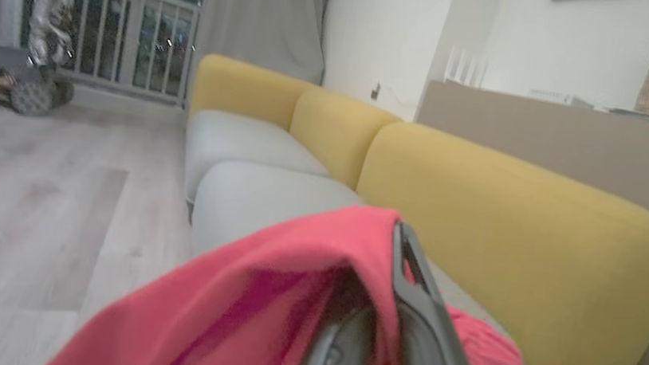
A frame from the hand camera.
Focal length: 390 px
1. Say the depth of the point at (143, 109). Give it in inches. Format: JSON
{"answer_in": 142.8}
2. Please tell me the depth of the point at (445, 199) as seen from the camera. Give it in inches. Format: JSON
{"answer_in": 45.1}
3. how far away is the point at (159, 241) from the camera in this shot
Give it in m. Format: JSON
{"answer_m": 1.606}
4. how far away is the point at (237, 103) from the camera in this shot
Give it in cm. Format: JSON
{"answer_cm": 274.8}
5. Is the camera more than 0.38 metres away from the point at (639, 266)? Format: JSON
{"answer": true}
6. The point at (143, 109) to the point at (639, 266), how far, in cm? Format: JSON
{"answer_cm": 371.6}
